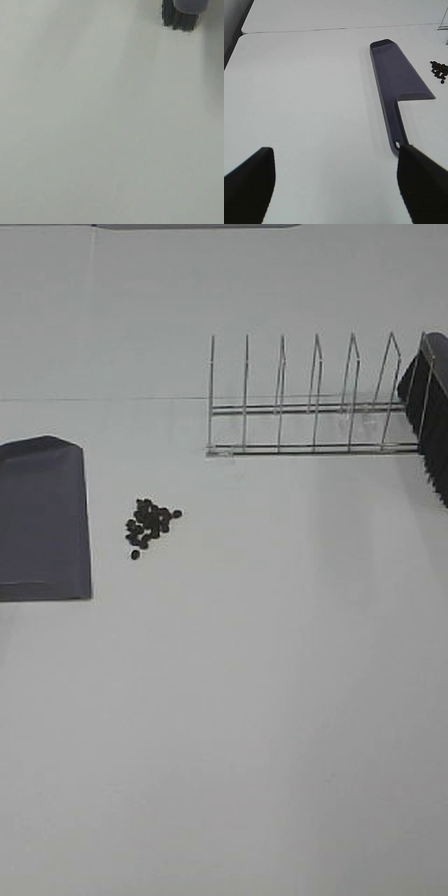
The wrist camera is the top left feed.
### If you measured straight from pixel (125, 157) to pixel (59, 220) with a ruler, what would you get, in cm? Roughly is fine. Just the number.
8

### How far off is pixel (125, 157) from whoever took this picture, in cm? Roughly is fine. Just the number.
45

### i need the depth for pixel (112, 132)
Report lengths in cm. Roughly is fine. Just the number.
47

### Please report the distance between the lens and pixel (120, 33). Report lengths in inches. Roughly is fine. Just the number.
22

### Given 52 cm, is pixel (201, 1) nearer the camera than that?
yes

